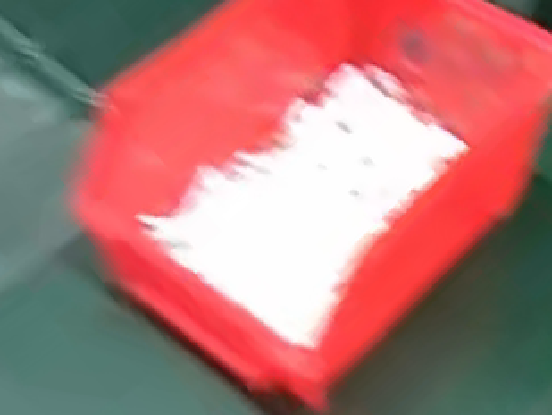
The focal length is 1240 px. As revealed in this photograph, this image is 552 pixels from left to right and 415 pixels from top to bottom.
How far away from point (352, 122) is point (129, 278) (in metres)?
0.122

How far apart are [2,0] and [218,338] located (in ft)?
0.852

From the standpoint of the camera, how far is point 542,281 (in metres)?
0.433

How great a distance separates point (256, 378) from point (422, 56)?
13.9cm

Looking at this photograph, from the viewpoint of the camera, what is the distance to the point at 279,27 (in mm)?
441

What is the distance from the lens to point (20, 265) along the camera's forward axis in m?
0.444

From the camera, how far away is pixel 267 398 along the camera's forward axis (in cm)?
40.3

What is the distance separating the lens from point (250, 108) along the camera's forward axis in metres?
0.455

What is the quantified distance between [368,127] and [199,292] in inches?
4.64

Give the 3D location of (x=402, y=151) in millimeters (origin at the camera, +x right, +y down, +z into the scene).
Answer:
(49, -22, 480)

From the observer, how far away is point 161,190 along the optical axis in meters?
0.441

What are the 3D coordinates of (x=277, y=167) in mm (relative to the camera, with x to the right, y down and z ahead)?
(1, -15, 465)

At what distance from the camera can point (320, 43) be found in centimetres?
45.2

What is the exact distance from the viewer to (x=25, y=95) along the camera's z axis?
1.630 ft

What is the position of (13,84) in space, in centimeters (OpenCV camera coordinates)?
(-10.7, -5.0, 50.1)

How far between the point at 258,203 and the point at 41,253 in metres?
0.081

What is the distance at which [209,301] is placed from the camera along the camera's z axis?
0.393m
